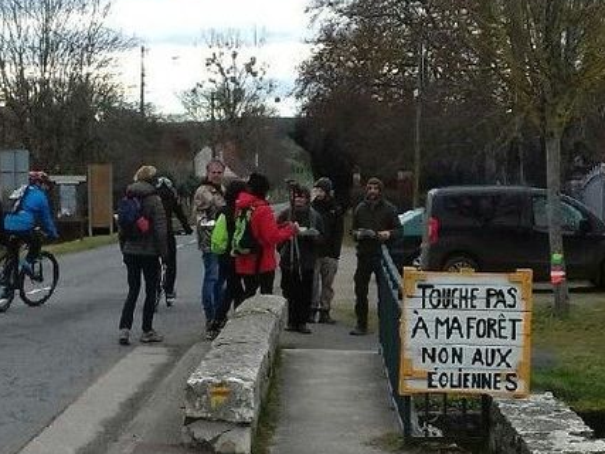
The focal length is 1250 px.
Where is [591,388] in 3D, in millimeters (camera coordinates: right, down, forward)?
(2103, 1171, 9131)

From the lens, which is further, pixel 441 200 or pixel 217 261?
pixel 441 200

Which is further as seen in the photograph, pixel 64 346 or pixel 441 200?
pixel 441 200

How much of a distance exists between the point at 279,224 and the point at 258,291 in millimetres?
739

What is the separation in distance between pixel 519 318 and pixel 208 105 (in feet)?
222

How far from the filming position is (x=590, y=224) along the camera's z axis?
66.3 feet

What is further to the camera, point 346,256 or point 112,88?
point 112,88

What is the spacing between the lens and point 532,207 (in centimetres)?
2040

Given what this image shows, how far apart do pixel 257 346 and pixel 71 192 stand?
44.7 m

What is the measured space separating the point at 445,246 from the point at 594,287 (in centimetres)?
259

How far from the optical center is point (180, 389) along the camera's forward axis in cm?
931

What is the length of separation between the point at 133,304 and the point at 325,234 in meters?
2.67

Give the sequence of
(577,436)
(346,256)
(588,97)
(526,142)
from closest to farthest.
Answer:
(577,436) < (588,97) < (346,256) < (526,142)

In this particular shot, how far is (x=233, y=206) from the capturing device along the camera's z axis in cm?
1166

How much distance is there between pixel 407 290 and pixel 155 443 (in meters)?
1.79

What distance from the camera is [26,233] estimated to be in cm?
1521

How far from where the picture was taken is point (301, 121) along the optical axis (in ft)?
217

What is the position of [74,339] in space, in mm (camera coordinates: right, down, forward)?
(-2340, 1156, 12708)

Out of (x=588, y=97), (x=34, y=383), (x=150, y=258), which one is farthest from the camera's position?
(x=588, y=97)

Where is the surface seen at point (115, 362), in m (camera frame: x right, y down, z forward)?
(-1.68, 1.22, 11.15)

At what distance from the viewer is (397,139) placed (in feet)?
166

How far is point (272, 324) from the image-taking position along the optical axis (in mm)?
10208

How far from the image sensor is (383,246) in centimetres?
1275
